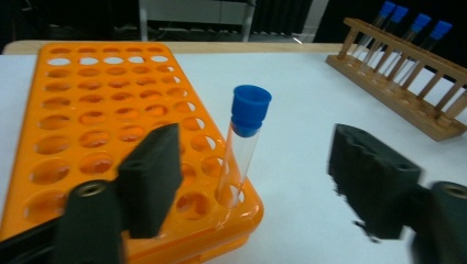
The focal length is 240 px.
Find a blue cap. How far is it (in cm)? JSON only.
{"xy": [251, 97], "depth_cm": 10.4}
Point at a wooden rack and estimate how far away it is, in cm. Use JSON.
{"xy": [433, 120], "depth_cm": 34.0}
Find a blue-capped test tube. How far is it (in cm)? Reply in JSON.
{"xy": [387, 11], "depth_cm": 37.3}
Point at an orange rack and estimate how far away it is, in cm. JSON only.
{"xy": [112, 90], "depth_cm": 19.8}
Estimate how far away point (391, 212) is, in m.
0.07
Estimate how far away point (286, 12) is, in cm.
238.8
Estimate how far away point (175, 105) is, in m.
0.20
